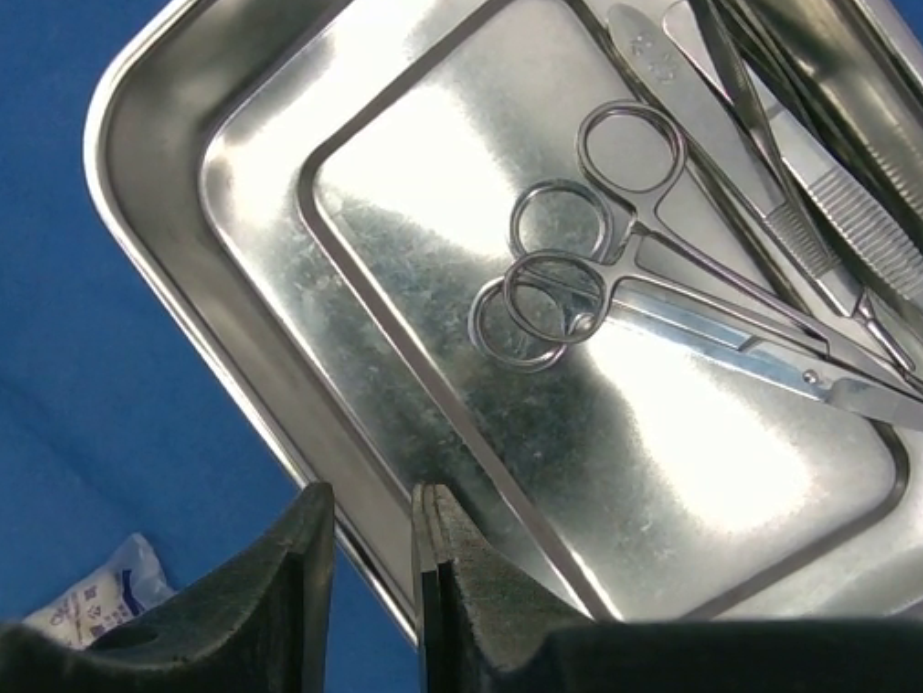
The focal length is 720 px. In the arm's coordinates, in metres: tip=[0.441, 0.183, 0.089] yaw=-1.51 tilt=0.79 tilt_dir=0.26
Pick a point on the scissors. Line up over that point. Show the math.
Scissors: pixel (830, 368)
Going straight down, the gripper lands at: (419, 446)
Offset right in the picture ~ 0.109 m
Offset up in the picture ~ 0.023 m
Picture right, in the arm's axes = (cos(yaw), sin(yaw)) = (cos(-1.51), sin(-1.51)) = (0.061, -0.998)
Picture up, in the arm's axes = (-sin(yaw), cos(yaw)) = (0.998, 0.061)
Move = offset right * picture right + offset up * picture up = 0.109 * (0.061, -0.998) + 0.023 * (0.998, 0.061) = (0.030, -0.107) m
Target = tip + move = (0.441, 0.183) + (0.030, -0.107) = (0.471, 0.076) m
Distance to move = sqrt(0.030**2 + (-0.107)**2) = 0.111 m
Lined up already (within 0.02 m)? 0.111 >= 0.02, so no
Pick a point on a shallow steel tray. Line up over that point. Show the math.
Shallow steel tray: pixel (315, 143)
Going straight down, the gripper lands at: (419, 446)
Offset right in the picture ~ -0.030 m
Offset up in the picture ~ 0.086 m
Picture right, in the arm's axes = (cos(yaw), sin(yaw)) = (cos(-1.51), sin(-1.51)) = (0.061, -0.998)
Picture up, in the arm's axes = (-sin(yaw), cos(yaw)) = (0.998, 0.061)
Move = offset right * picture right + offset up * picture up = -0.030 * (0.061, -0.998) + 0.086 * (0.998, 0.061) = (0.084, 0.035) m
Target = tip + move = (0.441, 0.183) + (0.084, 0.035) = (0.525, 0.218) m
Distance to move = sqrt(0.084**2 + 0.035**2) = 0.091 m
Lined up already (within 0.02 m)? 0.091 >= 0.02, so no
